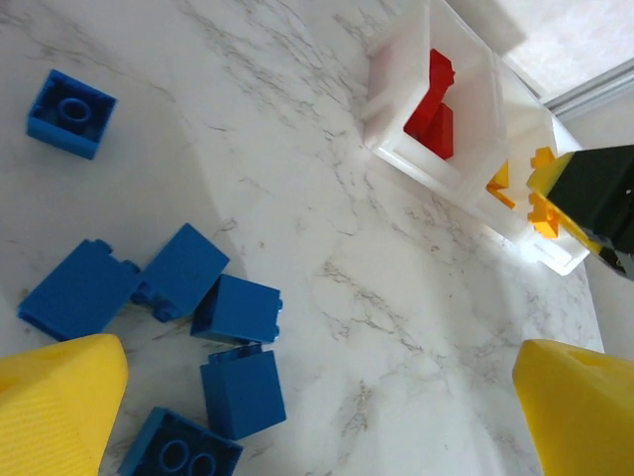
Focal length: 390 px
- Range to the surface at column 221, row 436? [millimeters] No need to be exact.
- 204 mm.
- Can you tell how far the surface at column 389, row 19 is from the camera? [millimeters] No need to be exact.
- 470 mm.
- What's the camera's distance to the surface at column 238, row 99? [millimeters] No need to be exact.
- 292 mm.
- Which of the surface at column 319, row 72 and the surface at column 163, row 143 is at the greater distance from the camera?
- The surface at column 319, row 72.
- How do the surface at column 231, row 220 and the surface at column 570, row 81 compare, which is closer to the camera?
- The surface at column 231, row 220.
